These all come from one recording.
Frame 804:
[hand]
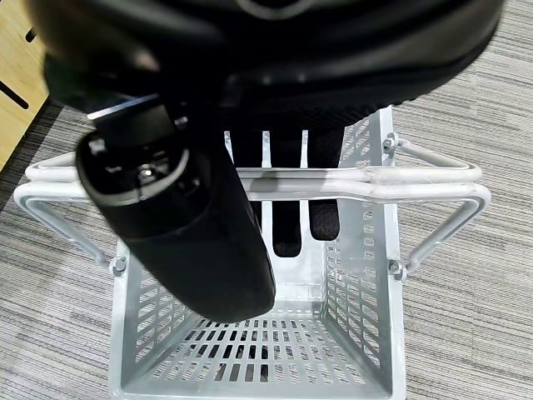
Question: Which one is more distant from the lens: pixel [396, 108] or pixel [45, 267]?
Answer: pixel [396, 108]

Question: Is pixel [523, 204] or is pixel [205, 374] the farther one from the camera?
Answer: pixel [523, 204]

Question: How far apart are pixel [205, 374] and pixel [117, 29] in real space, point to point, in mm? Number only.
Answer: 309

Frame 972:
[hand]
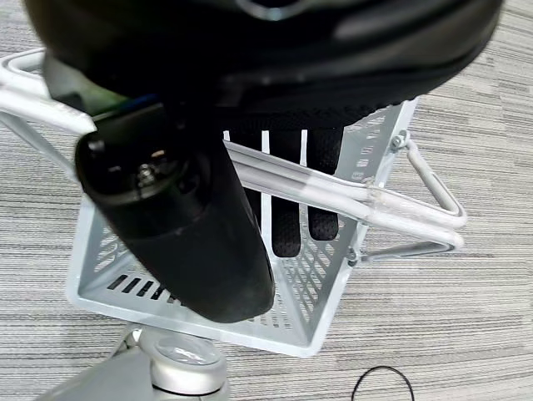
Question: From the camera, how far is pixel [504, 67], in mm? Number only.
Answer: 805

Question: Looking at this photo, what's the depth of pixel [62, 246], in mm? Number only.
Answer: 511

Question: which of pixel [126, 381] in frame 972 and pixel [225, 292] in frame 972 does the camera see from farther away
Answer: pixel [126, 381] in frame 972

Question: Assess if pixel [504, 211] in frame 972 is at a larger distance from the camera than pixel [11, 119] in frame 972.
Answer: yes

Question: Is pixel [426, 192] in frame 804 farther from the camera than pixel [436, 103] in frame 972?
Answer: no

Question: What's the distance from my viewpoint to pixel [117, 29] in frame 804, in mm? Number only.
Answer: 42

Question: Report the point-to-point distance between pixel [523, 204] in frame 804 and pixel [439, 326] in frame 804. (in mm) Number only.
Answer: 379

